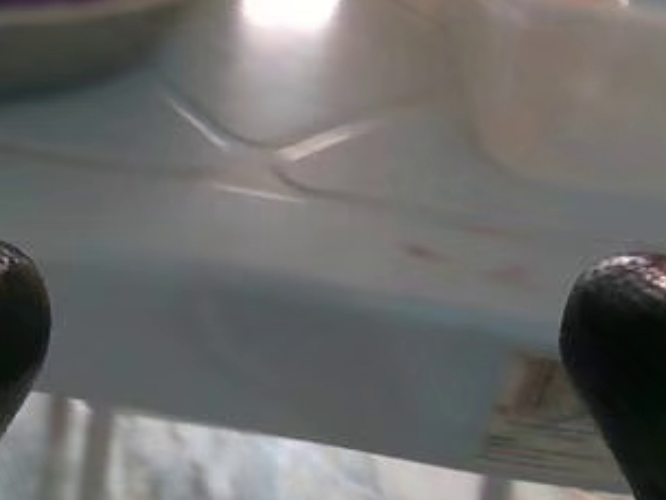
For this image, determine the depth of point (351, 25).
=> 28.8 cm
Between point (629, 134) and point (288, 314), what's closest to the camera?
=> Point (288, 314)
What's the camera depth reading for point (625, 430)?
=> 9.4 cm
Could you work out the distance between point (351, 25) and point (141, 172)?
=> 11.9 cm
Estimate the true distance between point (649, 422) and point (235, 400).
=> 10.2 cm
